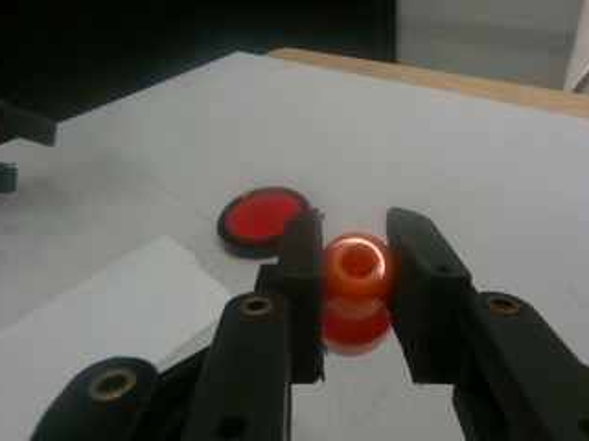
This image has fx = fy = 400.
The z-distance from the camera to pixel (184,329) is 24.2 cm.
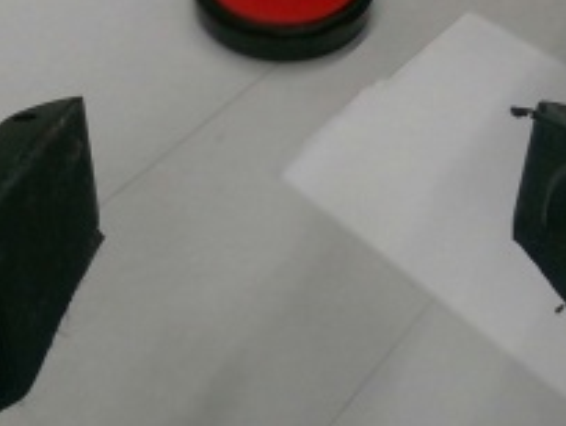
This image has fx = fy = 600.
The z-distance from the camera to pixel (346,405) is 15.4 cm.
